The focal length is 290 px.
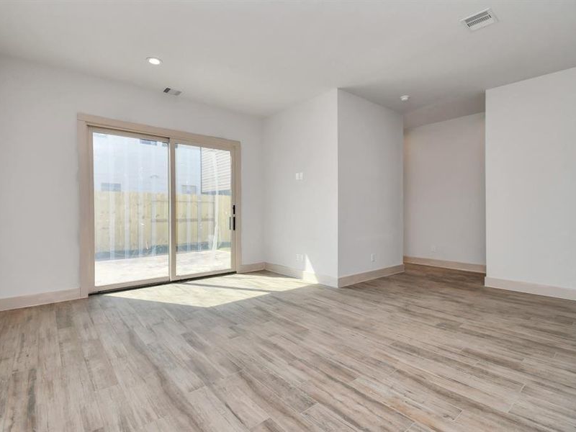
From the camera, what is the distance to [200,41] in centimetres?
306

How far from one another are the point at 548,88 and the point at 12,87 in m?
6.82

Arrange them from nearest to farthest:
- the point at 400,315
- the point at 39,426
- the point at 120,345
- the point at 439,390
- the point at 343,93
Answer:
the point at 39,426, the point at 439,390, the point at 120,345, the point at 400,315, the point at 343,93

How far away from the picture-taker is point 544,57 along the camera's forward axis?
3.62m

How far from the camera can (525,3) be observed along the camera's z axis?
265cm

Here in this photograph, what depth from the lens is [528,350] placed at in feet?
7.94

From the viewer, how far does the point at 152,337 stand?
101 inches

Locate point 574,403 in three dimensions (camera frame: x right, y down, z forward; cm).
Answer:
(166, 109, 176)

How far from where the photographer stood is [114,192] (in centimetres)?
404

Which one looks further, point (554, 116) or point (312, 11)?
point (554, 116)

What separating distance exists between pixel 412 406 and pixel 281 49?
3464mm

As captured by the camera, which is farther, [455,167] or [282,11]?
[455,167]

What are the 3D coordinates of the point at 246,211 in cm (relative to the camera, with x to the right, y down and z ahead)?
(-81, -9, 551)

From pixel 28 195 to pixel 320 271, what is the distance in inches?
160

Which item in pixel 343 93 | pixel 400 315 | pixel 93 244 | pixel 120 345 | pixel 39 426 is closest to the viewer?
pixel 39 426

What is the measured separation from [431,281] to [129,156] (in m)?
5.21

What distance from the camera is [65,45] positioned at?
3063 mm

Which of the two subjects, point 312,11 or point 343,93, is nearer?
point 312,11

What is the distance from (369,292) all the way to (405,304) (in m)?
0.61

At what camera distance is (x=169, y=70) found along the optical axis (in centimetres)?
367

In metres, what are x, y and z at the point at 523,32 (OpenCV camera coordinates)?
(2.40, -1.88, 3.07)

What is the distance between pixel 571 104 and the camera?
3903mm

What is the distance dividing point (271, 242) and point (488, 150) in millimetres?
3836
